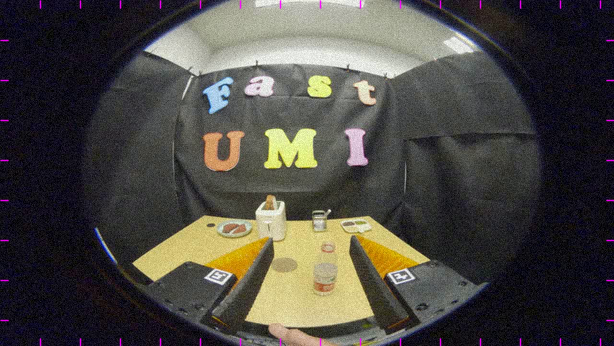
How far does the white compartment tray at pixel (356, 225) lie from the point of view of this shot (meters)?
It's roughly 0.780 metres from the lens.

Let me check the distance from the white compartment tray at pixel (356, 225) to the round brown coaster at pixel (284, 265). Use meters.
Looks like 0.462 metres.

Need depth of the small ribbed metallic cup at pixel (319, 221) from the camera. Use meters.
Looks like 0.772 metres.

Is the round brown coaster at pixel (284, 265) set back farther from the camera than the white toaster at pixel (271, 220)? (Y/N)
N

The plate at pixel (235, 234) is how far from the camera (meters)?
That's 0.638 metres.

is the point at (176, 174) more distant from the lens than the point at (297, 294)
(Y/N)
Y

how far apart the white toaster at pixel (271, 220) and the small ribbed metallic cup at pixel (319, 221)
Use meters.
That's roughly 0.257 metres.

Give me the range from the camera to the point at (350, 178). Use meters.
The depth is 1.052 metres.

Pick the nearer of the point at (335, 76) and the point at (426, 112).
The point at (426, 112) is closest.

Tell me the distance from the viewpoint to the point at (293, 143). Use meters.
Somewhere near 1.015 metres.

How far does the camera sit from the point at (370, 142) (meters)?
Estimated at 1.064 metres.

